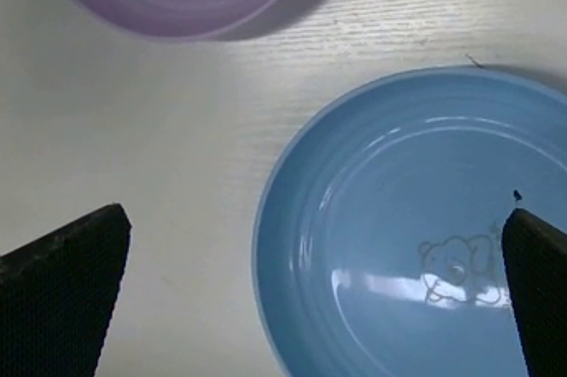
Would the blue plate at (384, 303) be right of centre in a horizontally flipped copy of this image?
No

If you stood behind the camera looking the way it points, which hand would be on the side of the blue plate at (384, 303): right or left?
Right

